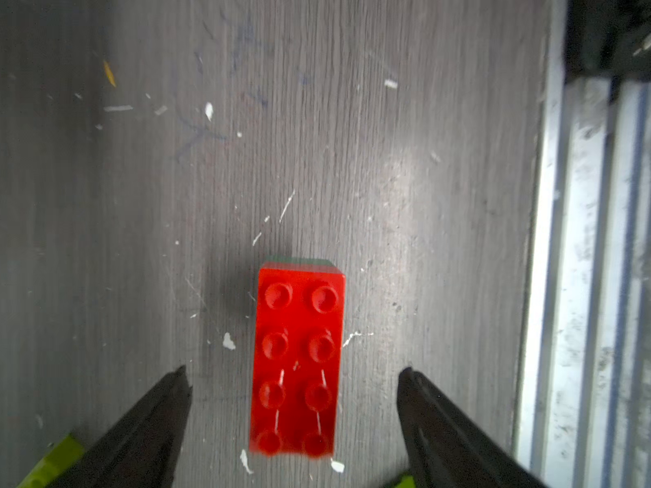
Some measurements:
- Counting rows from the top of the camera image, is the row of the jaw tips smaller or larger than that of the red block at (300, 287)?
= larger
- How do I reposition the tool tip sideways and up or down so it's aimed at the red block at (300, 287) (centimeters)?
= right 0.5, up 2.9
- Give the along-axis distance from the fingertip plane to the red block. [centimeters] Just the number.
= 1.6
